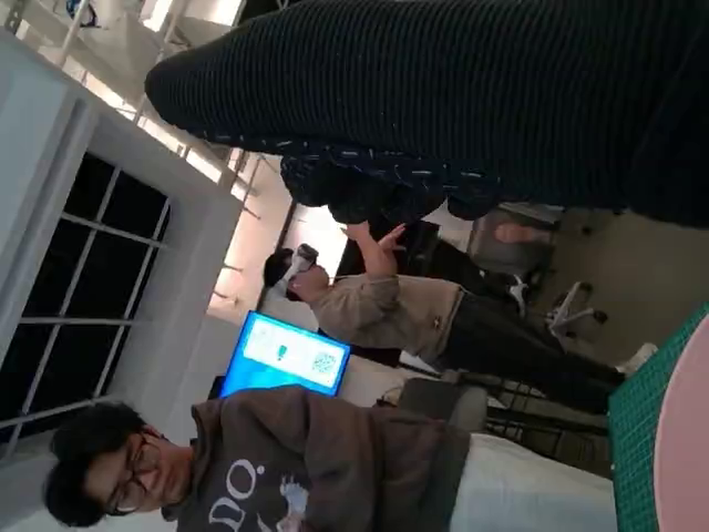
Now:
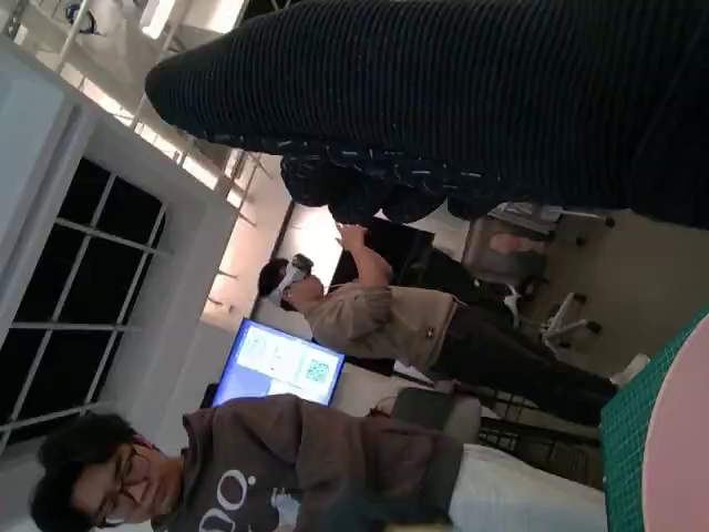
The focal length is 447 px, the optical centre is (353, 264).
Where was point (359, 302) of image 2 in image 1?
[365, 290]
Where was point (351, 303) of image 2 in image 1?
[358, 291]
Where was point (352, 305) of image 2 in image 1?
[359, 294]
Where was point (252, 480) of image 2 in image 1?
[260, 469]
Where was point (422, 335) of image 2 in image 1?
[429, 324]
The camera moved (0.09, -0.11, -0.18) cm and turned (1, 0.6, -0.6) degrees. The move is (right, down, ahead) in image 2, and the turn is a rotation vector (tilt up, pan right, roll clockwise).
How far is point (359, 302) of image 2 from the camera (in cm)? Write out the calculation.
Match in image 1: (365, 290)
Lens distortion: small
With the camera's turn undone = (365, 290) rotated by (-1, -0.6, 0.6) degrees = (360, 298)
Parallax in y = 298 - 302 = -4 px, too small to triangulate
Depth by eye ≈ 139.0 cm
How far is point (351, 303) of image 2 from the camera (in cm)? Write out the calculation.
Match in image 1: (358, 291)
Lens distortion: small
With the camera's turn undone = (358, 291) rotated by (-1, -0.6, 0.6) degrees = (353, 299)
Parallax in y = 299 - 303 = -4 px, too small to triangulate
Depth by eye ≈ 141.0 cm
